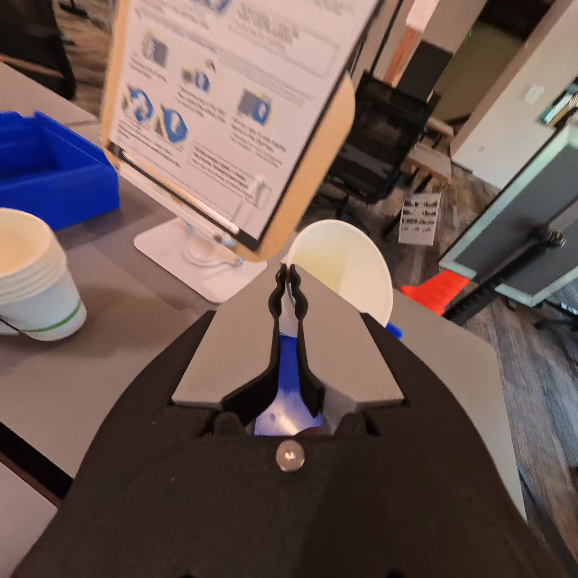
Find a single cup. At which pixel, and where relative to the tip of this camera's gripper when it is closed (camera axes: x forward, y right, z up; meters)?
(341, 268), offset (0.034, 0.040, 0.001)

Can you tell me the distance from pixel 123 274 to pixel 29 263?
8.23 inches

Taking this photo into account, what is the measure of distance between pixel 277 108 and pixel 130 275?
0.346m

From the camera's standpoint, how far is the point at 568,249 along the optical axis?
0.480 meters

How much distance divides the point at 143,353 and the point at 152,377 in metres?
0.327

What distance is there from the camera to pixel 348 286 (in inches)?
7.41

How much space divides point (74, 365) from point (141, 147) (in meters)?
0.307

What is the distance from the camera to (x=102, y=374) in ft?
1.023

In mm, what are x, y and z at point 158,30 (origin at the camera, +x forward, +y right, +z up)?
(293, -158, 312)

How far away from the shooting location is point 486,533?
4.0cm

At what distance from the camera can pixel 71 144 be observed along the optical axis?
1.545ft

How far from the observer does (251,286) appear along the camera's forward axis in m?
0.111

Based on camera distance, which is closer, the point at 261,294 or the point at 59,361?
the point at 261,294

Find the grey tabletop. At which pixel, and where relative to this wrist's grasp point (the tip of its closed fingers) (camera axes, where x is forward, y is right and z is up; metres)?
(125, 281), offset (0.253, -0.273, -0.002)

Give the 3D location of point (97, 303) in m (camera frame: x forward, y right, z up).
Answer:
(0.368, -0.290, -0.022)

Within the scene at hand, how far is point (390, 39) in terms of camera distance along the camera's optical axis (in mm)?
3999

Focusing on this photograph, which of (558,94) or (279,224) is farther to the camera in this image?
(558,94)

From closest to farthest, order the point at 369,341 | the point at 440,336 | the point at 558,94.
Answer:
1. the point at 369,341
2. the point at 440,336
3. the point at 558,94

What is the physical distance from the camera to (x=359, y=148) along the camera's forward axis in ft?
5.439
